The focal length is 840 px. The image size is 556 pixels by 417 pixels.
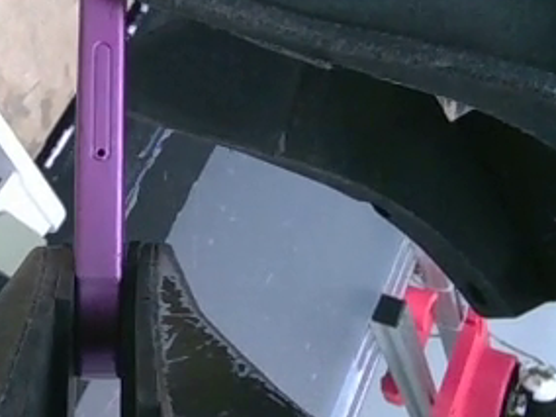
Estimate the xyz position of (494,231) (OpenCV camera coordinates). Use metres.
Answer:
(0.050, 0.005, 0.212)

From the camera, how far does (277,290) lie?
2.078ft

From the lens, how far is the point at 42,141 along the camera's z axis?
368 mm

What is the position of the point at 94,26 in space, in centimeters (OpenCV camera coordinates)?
(-2.8, -2.8, 12.6)

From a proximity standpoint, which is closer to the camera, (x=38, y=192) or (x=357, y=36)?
(x=357, y=36)

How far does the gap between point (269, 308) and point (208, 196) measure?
0.143 m

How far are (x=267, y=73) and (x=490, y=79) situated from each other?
83 mm

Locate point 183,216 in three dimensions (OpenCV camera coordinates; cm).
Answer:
(-5.6, 0.4, 48.9)

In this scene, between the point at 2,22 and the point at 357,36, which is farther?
the point at 2,22

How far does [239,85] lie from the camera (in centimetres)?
20.0

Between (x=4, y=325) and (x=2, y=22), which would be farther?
(x=2, y=22)

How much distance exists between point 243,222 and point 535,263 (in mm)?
359

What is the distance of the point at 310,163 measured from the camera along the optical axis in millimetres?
205

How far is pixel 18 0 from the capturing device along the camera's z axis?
13.06 inches

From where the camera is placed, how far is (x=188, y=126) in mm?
199

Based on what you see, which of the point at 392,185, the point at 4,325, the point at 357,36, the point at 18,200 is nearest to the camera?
the point at 4,325

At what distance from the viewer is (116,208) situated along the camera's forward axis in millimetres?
129

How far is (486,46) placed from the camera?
13.0 cm

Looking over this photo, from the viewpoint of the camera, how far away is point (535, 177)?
196 mm

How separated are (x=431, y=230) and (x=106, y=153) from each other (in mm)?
102

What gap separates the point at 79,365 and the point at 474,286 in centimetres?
14.4

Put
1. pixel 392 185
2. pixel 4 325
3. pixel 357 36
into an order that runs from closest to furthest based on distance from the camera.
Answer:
pixel 4 325, pixel 357 36, pixel 392 185

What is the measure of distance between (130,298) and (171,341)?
2.1 centimetres
